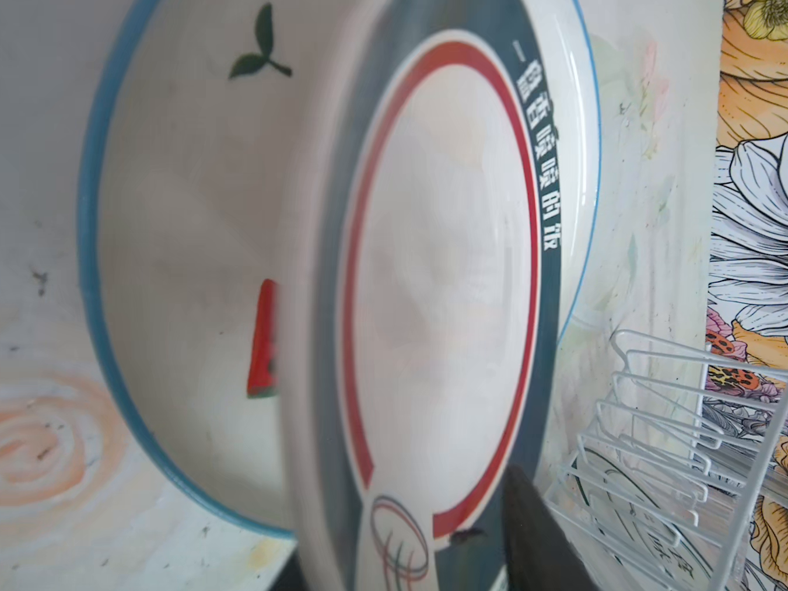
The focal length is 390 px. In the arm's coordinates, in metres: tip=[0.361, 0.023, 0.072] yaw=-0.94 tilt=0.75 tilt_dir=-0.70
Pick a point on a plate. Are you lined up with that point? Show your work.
Plate: pixel (454, 77)
Going straight down, the gripper lands at: (310, 381)
Offset right in the image ≈ 0.037 m
Offset up in the image ≈ 0.092 m
Image right, in the arm's axes = (cos(yaw), sin(yaw)) = (cos(-0.94), sin(-0.94)) = (0.590, -0.808)
Image up, in the arm's axes = (-sin(yaw), cos(yaw)) = (0.808, 0.590)
Move = offset right · image right + offset up · image up = 0.037 · (0.590, -0.808) + 0.092 · (0.808, 0.590) = (0.096, 0.024) m
Goal = tip + move = (0.361, 0.023) + (0.096, 0.024) = (0.457, 0.047) m
Length of the move = √(0.096² + 0.024²) = 0.099 m
Lined up (within 0.02 m)? 0.099 ≥ 0.02, so no
